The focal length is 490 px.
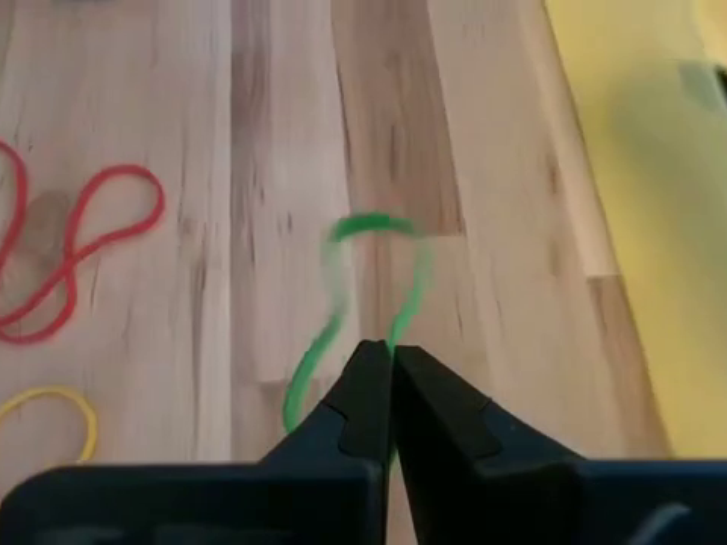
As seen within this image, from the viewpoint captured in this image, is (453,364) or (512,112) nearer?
(453,364)

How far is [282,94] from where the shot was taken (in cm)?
19.9

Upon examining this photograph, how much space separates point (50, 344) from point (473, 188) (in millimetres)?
160

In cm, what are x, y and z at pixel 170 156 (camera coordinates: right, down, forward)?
(-7.3, -4.4, 18.4)

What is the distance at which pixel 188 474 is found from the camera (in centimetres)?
3.4

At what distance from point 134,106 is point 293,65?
66 mm

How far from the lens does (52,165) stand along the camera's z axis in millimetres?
177

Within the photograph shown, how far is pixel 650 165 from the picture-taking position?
20.8cm

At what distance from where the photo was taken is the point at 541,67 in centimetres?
22.0

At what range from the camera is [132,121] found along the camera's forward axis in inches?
7.38

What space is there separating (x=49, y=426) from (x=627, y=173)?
23.2cm

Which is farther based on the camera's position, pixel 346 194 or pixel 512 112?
pixel 512 112

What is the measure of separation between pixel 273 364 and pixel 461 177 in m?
0.102

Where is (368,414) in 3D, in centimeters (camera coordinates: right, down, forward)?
(0.1, 2.0, 7.0)

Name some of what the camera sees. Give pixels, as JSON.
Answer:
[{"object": "green rubber band", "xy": [376, 283]}]

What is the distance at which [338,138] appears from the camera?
19.5 cm

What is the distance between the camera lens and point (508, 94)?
212mm
